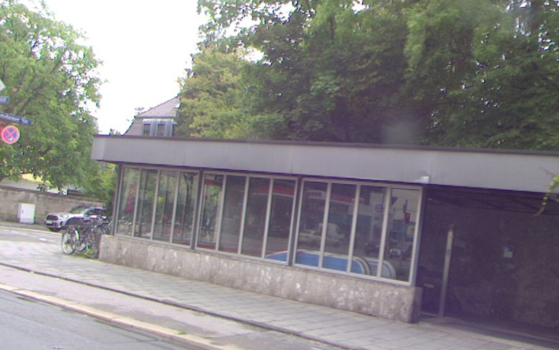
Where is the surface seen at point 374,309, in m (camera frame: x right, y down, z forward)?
(1.76, 2.38, 11.38)

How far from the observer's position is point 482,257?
46.7 feet

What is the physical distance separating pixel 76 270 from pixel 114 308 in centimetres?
467

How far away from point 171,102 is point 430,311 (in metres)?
53.6

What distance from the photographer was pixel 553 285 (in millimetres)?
13108

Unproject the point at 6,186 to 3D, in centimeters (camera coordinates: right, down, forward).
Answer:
(-1722, 86, 4286)

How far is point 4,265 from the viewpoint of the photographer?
556 inches

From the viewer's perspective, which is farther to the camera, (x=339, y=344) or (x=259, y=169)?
(x=259, y=169)

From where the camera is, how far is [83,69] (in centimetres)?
3953

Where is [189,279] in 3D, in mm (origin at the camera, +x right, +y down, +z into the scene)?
(-1979, 2270, 14290)

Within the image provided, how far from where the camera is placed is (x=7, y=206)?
37465 mm

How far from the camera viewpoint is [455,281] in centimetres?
1458

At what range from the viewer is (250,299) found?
39.7 ft

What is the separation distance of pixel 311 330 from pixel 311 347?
108cm

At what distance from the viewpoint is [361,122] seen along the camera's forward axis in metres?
16.5

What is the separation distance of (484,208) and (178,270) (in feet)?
23.8

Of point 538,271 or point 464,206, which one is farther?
point 464,206

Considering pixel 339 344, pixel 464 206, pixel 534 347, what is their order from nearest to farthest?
pixel 339 344, pixel 534 347, pixel 464 206

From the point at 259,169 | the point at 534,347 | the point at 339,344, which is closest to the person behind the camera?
the point at 339,344

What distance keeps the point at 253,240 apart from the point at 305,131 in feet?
14.5

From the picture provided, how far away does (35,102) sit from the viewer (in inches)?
1528

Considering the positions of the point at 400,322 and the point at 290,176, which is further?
the point at 290,176

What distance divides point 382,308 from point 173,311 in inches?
147
